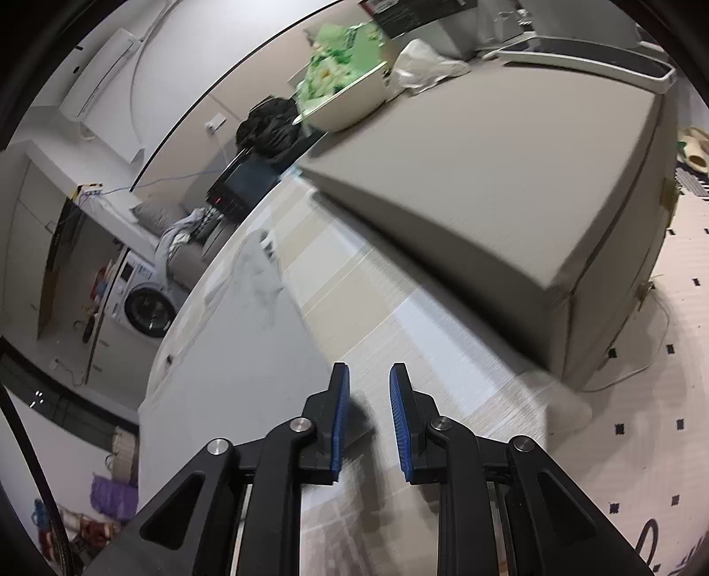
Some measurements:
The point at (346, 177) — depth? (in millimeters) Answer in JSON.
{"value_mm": 193}
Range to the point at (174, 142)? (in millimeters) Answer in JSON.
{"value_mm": 1675}
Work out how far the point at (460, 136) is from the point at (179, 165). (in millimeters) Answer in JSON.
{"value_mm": 2683}
